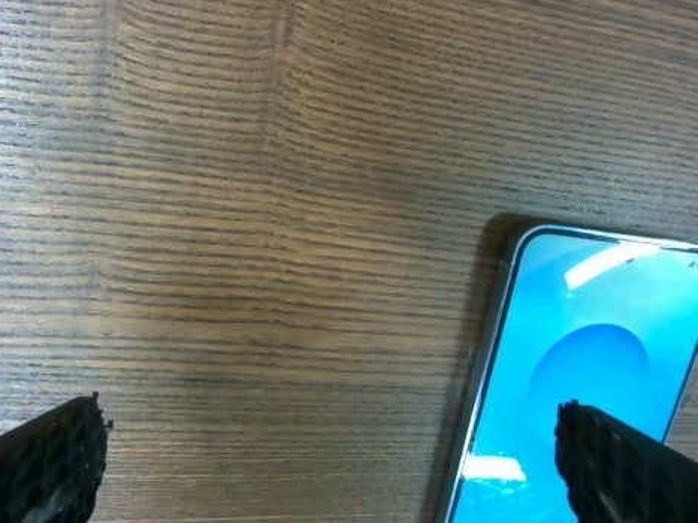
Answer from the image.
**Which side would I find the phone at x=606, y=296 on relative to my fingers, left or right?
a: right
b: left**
a: right

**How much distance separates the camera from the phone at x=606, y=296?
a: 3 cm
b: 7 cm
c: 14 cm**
c: 14 cm

